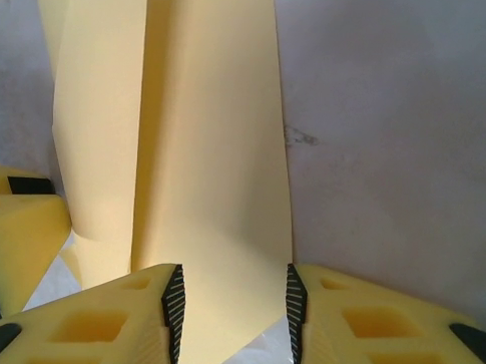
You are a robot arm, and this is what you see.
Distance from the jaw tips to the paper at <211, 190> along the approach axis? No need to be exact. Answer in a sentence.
Looking down the gripper's axis, the fingertips are behind the paper at <211, 190> by 0.02 m.
